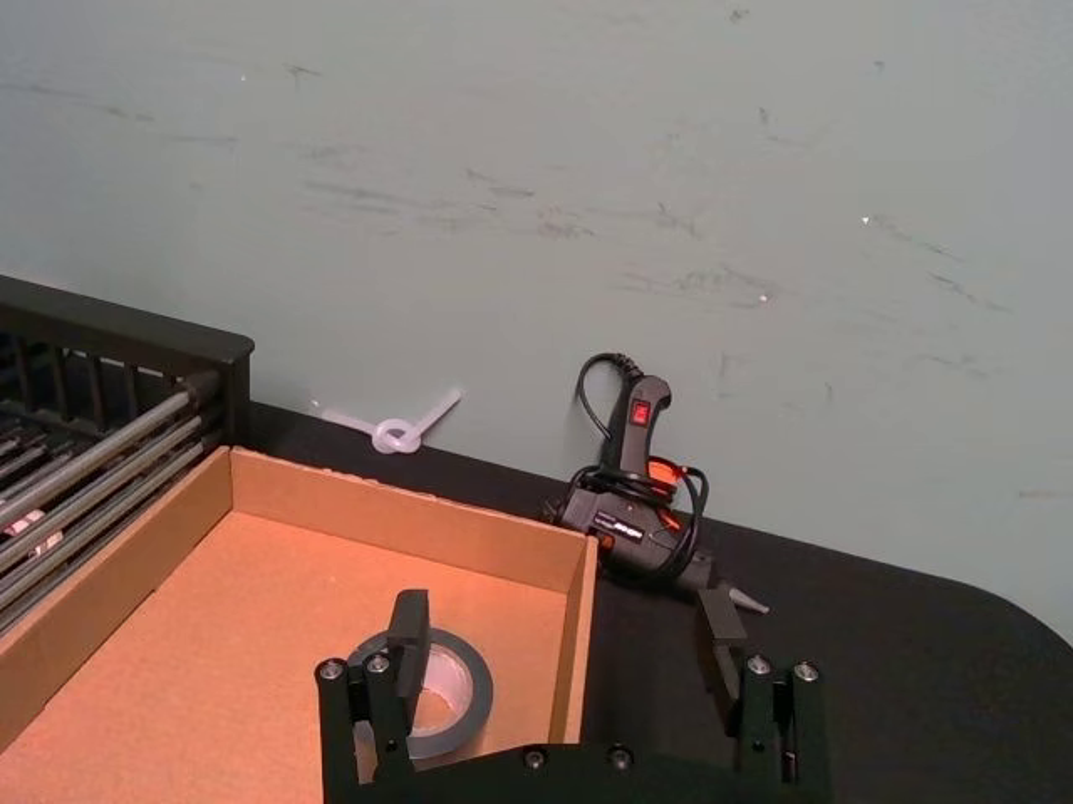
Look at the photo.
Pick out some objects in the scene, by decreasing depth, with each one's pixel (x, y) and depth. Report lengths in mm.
- white plastic cable tie: [389, 436], 431 mm
- gray tape roll: [456, 672], 276 mm
- cardboard box: [178, 662], 270 mm

